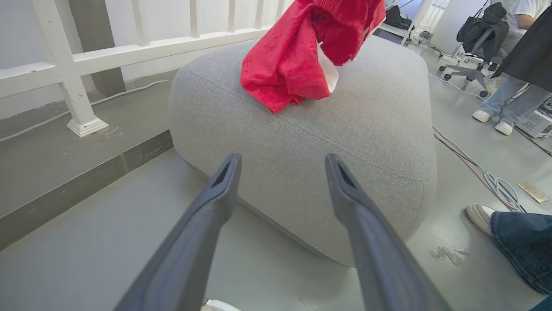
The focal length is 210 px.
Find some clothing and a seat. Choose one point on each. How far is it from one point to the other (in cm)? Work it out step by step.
Clothing: pixel (293, 64), depth ≈ 32.5 cm
Seat: pixel (302, 143), depth ≈ 33.9 cm
Difference in the image plane ≈ 12.2 cm
Depth difference = 33.9 − 32.5 = 1.4 cm
Straight-line distance = √(difference in the image plane² + depth difference²) = √(12.2² + 1.4²) = 12.3 cm
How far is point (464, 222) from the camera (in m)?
0.72
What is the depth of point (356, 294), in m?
0.47
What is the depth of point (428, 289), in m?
0.05
